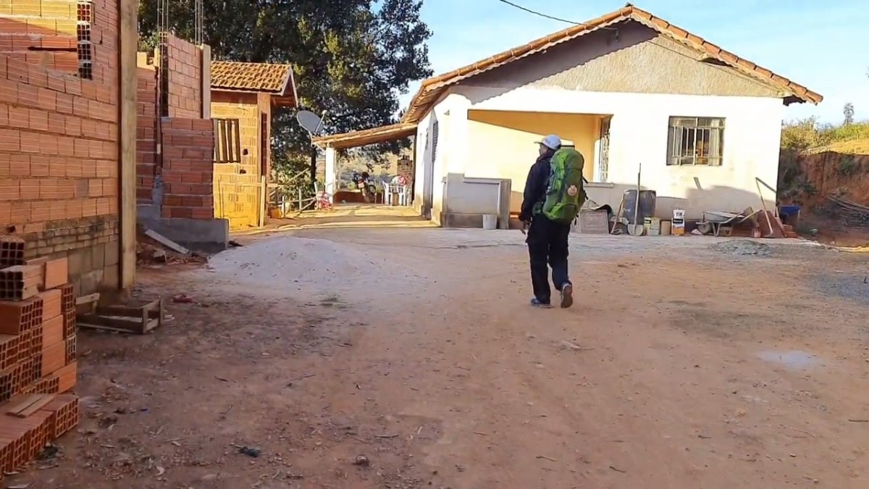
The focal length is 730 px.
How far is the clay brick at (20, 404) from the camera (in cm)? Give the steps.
Endpoints: (8, 415), (34, 393)
Actual size ~ 14.0 cm
Size in pixels = sqrt((34 - 8)**2 + (415 - 393)**2) = 34 px
Depth = focal length * actual size / size in pixels = 730 * 14.0 / 34 = 300.6 cm
